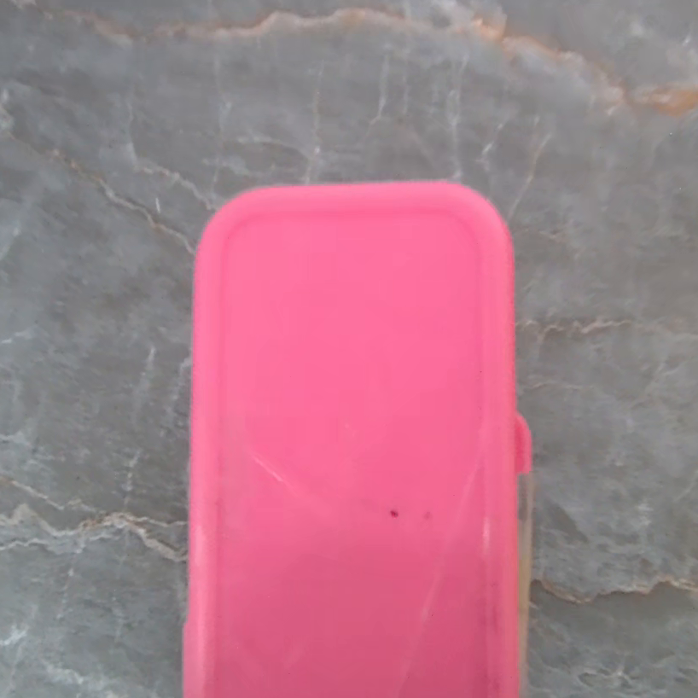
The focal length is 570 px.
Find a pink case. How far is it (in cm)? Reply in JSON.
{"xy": [352, 502], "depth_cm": 7.9}
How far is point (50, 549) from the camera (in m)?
0.124
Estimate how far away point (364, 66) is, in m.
0.138
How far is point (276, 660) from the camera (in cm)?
7.8
